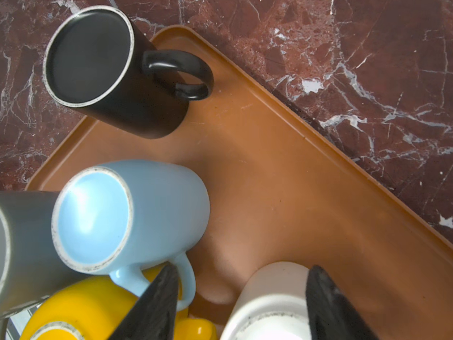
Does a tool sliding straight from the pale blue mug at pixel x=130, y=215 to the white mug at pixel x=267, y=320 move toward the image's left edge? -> no
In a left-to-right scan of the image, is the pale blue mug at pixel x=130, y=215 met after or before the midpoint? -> before
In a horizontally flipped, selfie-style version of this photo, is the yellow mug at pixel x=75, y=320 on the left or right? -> right
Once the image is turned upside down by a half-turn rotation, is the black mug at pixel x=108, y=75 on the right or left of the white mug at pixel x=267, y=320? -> right
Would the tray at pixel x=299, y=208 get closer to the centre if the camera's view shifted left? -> no
